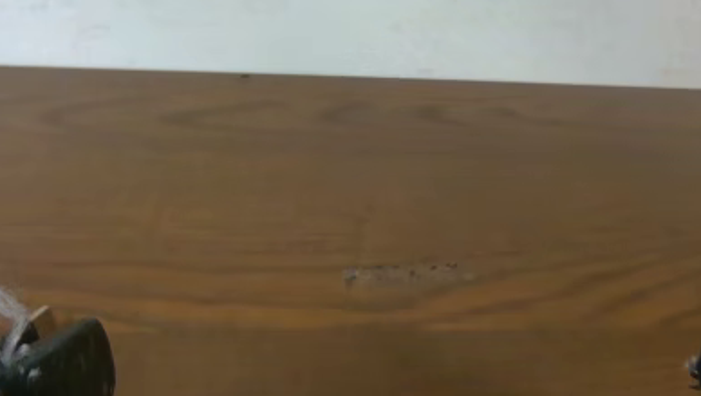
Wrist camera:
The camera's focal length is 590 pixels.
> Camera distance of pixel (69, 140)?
Around 48.3 centimetres
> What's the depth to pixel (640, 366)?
Around 30.4 centimetres
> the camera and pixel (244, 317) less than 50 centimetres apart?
Yes
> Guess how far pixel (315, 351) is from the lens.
Around 31.2 centimetres
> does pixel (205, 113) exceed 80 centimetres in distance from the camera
No
